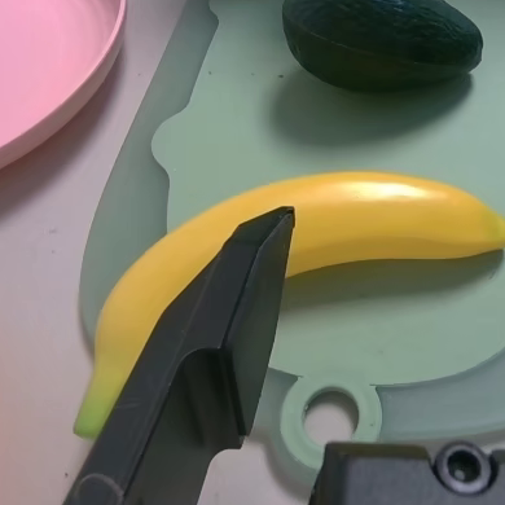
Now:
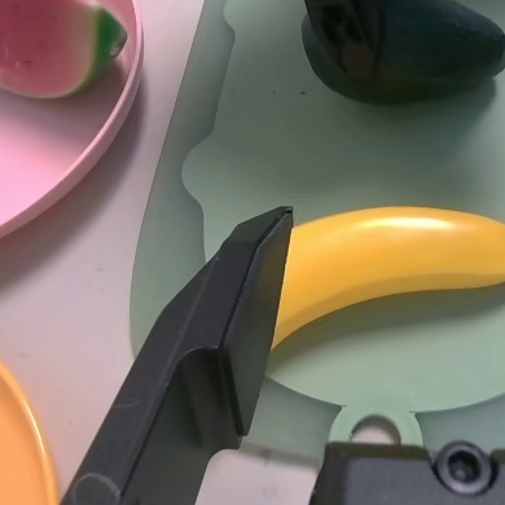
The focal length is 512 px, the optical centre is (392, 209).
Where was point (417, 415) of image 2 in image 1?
[378, 388]
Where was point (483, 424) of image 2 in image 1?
[448, 400]
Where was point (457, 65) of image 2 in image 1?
[435, 47]
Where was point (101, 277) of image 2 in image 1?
[53, 237]
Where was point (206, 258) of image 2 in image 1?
[167, 224]
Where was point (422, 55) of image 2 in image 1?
[402, 32]
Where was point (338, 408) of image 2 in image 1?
[294, 378]
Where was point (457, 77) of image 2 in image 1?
[435, 59]
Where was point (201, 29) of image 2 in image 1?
[187, 14]
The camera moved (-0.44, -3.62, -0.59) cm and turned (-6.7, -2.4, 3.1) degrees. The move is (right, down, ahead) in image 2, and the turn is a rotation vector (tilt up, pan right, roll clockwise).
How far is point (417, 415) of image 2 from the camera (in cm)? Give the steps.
Match in image 1: (378, 388)
Lens distortion: small
Without the rotation = (378, 388) rotated by (6.7, 2.4, -3.1) degrees = (407, 323)
Shift in y = 323 - 415 = -92 px
Pixels from centre = 323 - 209 = 114 px
Depth = (focal length * move down - pixels from centre * move ahead) / shift = (512 * (-3.62) - 114 * (-0.59)) / (-92) = (-1853.44 - (-67.26)) / (-92) = -1786.18 / (-92) = 19.4 cm
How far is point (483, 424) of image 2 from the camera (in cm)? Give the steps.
Match in image 1: (448, 400)
Lens distortion: small
Without the rotation = (448, 400) rotated by (6.7, 2.4, -3.1) degrees = (476, 332)
Shift in y = 332 - 424 = -92 px
Pixels from centre = 332 - 209 = 123 px
Depth = (focal length * move down - pixels from centre * move ahead) / shift = (512 * (-3.62) - 123 * (-0.59)) / (-92) = (-1853.44 - (-72.57)) / (-92) = -1780.87 / (-92) = 19.4 cm
